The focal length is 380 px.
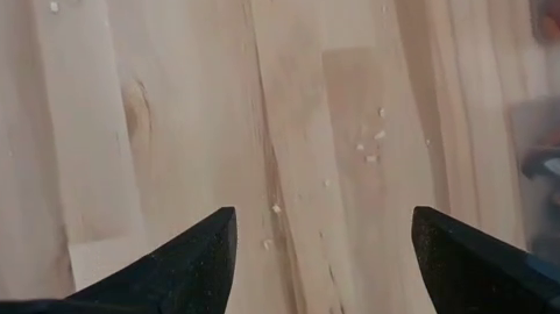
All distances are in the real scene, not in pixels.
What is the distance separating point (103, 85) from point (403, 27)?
8.68 inches

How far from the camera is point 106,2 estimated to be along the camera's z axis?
0.790ft

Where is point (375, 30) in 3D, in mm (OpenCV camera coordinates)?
(73, -96, 284)

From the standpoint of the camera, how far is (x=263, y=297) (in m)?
0.27

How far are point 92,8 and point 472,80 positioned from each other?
0.937 ft

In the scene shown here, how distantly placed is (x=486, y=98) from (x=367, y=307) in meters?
0.20

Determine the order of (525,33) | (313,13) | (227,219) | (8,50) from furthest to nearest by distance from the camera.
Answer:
1. (525,33)
2. (313,13)
3. (8,50)
4. (227,219)

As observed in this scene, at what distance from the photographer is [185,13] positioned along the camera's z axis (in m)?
0.25

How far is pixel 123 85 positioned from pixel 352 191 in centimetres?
17.3

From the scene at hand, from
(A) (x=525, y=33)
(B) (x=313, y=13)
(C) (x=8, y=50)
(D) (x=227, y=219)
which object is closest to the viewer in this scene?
(D) (x=227, y=219)

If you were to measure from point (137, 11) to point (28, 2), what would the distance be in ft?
0.20

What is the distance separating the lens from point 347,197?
0.28 metres

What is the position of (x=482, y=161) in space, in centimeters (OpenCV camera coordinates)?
(16.9, 0.3, 30.7)

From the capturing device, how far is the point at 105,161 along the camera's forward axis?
242 mm

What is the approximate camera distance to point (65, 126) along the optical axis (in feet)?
0.78

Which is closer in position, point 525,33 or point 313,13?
point 313,13

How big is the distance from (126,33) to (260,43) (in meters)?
0.09

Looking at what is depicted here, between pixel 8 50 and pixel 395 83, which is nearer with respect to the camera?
pixel 8 50

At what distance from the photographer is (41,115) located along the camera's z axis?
0.23m

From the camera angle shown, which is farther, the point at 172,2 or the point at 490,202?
the point at 490,202

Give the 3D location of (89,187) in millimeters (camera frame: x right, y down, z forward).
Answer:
(-119, 19, 239)

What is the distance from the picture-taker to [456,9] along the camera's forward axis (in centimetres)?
30.1

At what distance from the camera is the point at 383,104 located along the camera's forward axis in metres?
0.29
